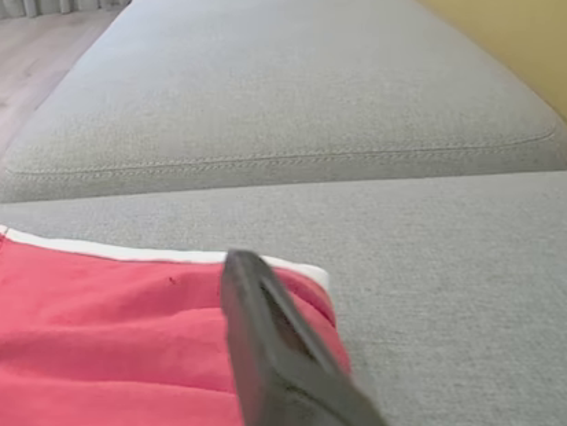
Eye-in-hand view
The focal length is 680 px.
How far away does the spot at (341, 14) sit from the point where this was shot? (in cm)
101.1cm.

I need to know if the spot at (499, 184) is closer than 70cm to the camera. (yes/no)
Yes.

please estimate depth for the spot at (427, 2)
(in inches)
51.3in.

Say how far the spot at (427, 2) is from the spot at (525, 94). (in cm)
62.4cm.

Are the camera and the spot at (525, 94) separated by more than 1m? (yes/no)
No.

